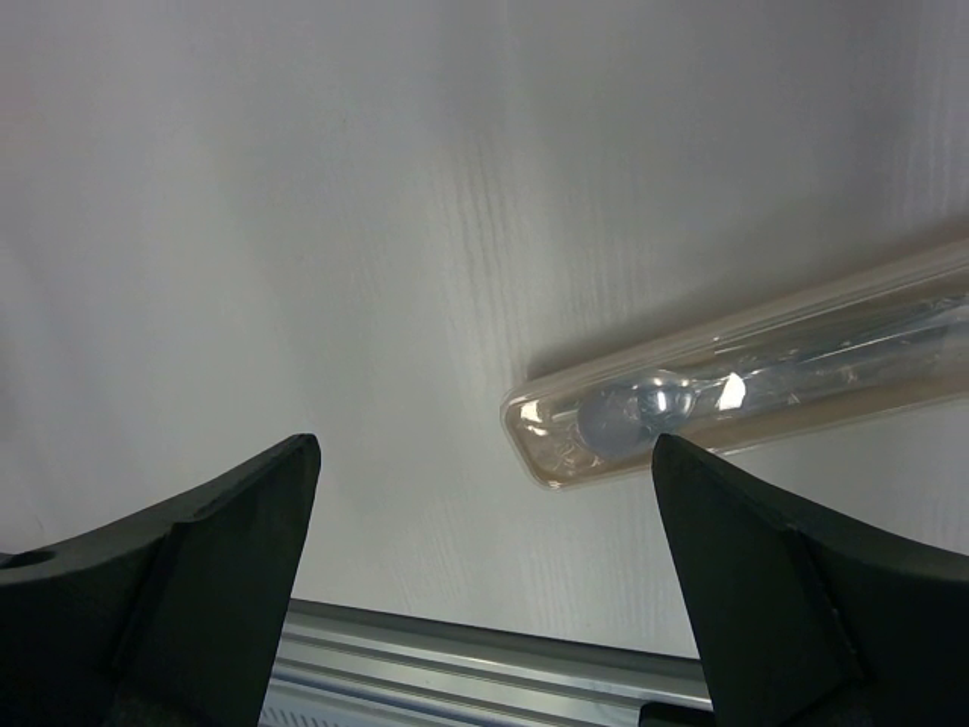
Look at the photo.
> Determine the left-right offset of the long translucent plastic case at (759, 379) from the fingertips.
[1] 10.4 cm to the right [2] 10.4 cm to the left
1
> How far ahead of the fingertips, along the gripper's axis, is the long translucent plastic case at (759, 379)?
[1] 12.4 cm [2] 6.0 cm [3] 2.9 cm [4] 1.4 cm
2
